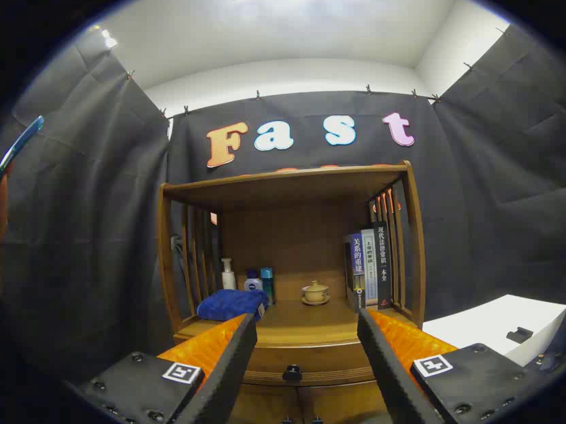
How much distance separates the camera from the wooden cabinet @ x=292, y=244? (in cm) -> Close to 84.9 centimeters.
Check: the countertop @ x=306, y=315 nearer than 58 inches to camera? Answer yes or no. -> yes
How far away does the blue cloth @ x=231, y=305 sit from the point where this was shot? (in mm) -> Estimated at 593 millimeters.
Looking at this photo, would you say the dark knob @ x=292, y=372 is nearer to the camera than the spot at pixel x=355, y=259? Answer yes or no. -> yes
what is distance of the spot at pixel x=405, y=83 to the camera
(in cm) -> Estimated at 174.8 centimeters.
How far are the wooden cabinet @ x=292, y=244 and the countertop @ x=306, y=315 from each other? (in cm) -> About 32.7 centimeters, straight-line.
